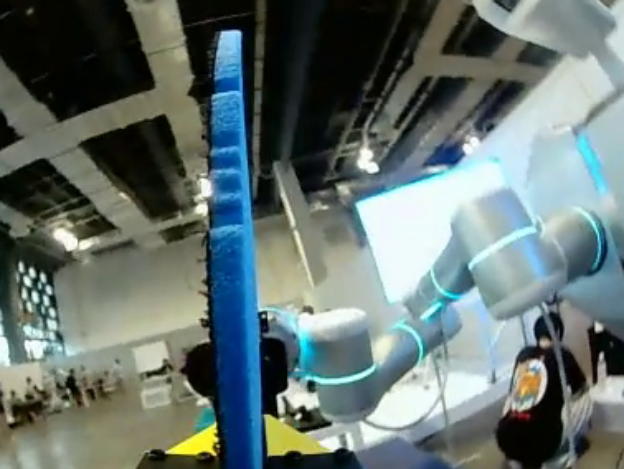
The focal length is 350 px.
**Nearer to camera: the surface at <118, 108>, or the surface at <152, 248>? Tell me briefly.**
The surface at <118, 108>.

**the surface at <456, 407> or the surface at <190, 217> nearer to camera
Tell me briefly.**
The surface at <456, 407> is closer to the camera.

**Checking: how far is the surface at <491, 307> from my camera right now? Tell me briefly.**
I'd estimate 0.43 m.

**Is the surface at <192, 210> located more distant from the camera compared to the surface at <32, 451>?**
Yes.

**Between the surface at <456, 407> and the surface at <491, 307>, how far is it? Tell me briefly.**
Straight line: 2.65 m.

**So how far is the surface at <118, 108> from the surface at <32, 451>? Tell me briefly.**
Around 5.98 m, point to point.

**Please compute the straight-line distance between the surface at <152, 248> and the surface at <192, 210>. Tell me briefly.**
It comes to 1.38 m.

